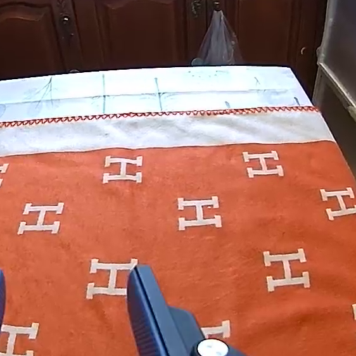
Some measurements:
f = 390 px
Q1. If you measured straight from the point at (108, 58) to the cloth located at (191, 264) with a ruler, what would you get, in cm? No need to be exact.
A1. 83 centimetres

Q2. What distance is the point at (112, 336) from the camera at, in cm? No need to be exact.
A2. 32 centimetres

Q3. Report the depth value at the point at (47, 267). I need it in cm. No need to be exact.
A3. 36 centimetres

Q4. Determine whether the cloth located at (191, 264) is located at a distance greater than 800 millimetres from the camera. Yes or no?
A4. no

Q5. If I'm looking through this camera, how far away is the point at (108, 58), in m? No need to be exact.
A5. 1.05 metres

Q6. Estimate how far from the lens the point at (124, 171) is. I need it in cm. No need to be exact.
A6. 46 centimetres

